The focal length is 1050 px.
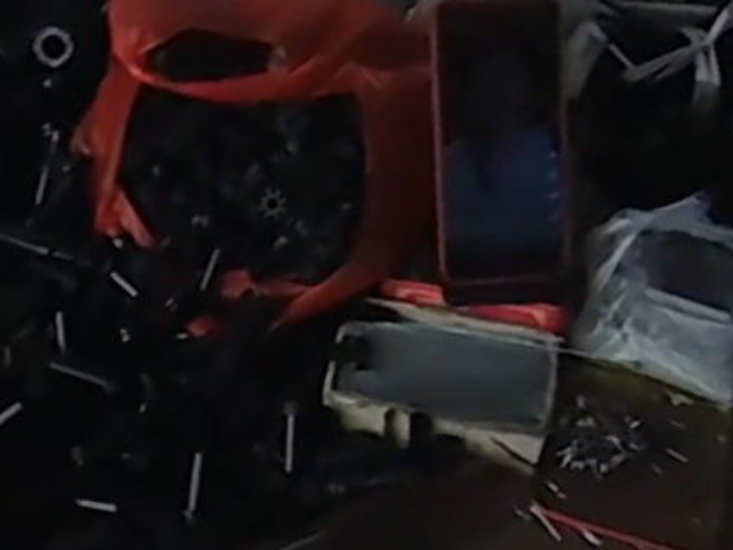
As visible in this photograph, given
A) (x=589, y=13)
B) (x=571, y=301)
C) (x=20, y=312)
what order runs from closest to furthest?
(x=20, y=312) < (x=571, y=301) < (x=589, y=13)

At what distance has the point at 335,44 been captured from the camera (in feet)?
2.302

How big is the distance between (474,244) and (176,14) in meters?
0.244

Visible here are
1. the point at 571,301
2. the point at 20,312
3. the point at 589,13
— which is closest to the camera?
the point at 20,312

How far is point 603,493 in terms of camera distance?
1.918 ft

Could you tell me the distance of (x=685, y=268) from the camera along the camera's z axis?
2.272 feet

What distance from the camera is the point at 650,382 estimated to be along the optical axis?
0.647m

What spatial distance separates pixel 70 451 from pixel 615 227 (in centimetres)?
34.7

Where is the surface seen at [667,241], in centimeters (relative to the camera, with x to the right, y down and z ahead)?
(18.7, -2.1, 65.6)

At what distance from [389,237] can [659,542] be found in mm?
235

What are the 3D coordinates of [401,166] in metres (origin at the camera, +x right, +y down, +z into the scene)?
(0.022, -0.068, 0.655)

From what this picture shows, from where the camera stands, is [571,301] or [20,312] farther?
[571,301]

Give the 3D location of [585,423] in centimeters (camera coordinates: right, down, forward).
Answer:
(12.7, 8.6, 60.9)

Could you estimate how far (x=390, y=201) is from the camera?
65.0 centimetres

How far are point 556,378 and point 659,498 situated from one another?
3.47 inches

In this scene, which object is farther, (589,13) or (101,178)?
(589,13)

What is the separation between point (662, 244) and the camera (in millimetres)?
659

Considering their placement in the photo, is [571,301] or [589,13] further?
[589,13]

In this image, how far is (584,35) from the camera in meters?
0.812

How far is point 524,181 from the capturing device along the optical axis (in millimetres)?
628

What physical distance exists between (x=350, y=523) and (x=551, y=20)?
0.306 m

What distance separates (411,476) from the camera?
58.3 centimetres

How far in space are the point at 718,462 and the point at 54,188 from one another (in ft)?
1.398
